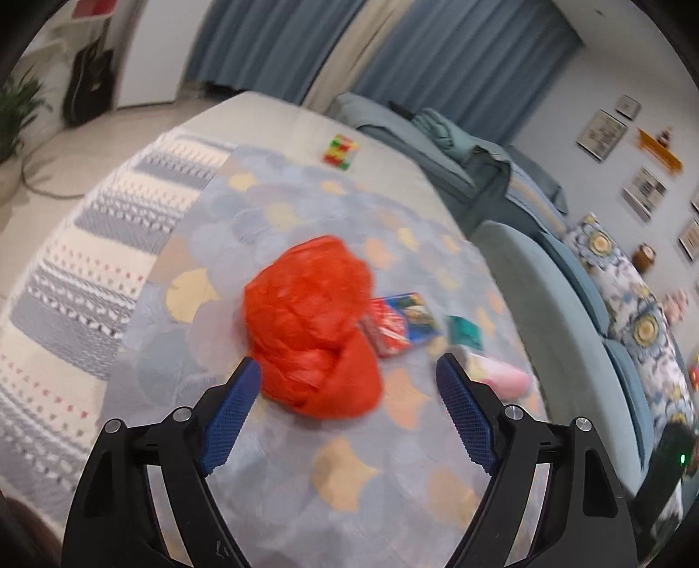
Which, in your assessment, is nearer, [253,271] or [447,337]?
[253,271]

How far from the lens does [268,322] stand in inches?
6.63

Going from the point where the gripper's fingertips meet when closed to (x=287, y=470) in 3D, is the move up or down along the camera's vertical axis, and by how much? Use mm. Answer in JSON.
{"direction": "down", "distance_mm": 86}

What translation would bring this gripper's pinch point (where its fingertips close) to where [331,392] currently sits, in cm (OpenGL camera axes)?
(-1.2, -3.1, -3.4)

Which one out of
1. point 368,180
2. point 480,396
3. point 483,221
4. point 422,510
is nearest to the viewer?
point 480,396

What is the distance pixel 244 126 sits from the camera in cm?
46.4

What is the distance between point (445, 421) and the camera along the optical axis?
23.6 centimetres

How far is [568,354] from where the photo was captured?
0.68m

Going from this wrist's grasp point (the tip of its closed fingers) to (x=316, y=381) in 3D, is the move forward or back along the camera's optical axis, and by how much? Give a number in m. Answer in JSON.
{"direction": "forward", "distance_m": 0.034}

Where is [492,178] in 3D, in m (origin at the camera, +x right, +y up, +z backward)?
(0.737, 0.579, -1.171)

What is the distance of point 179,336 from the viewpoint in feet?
0.55

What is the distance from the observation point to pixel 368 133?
3.113 ft

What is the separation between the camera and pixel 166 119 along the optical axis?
3.505 ft

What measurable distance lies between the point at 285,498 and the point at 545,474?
367 millimetres

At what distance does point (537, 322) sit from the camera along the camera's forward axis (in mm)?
832

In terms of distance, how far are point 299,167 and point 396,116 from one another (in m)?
1.38

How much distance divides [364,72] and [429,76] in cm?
51.8

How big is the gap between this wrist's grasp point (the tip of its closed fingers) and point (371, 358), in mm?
69

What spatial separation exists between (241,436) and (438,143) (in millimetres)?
1589

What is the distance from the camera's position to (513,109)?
1.72 m

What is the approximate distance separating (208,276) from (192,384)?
9.8cm

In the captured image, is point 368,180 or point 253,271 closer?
point 253,271

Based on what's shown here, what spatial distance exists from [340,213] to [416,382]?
0.819 feet

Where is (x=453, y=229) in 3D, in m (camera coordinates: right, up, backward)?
(0.261, 0.153, -0.632)

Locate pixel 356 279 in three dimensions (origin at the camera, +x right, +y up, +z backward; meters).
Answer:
(0.005, 0.008, -0.211)

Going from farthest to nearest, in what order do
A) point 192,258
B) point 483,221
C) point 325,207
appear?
point 483,221, point 325,207, point 192,258

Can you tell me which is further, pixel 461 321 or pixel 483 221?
pixel 483 221
